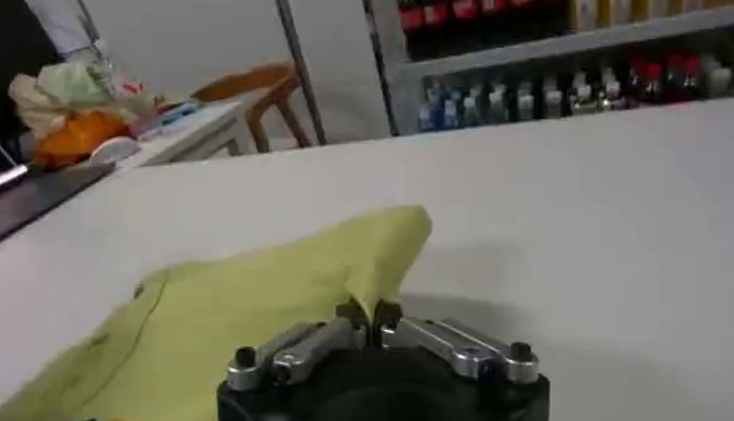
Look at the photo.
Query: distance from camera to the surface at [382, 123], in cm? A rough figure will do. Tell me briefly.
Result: About 202 centimetres from the camera.
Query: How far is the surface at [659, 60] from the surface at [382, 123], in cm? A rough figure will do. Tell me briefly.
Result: Looks like 115 centimetres.
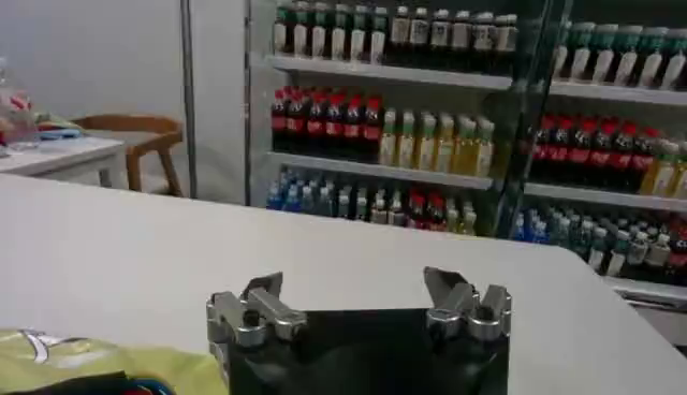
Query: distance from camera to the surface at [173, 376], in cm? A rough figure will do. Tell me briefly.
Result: About 31 centimetres from the camera.
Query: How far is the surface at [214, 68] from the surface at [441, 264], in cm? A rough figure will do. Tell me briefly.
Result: Looks like 184 centimetres.
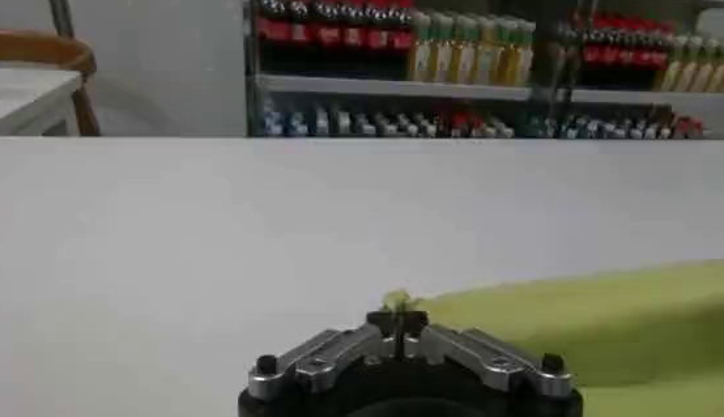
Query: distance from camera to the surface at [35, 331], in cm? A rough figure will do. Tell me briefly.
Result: About 25 centimetres from the camera.
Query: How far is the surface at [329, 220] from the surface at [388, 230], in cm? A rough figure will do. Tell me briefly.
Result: Looks like 5 centimetres.
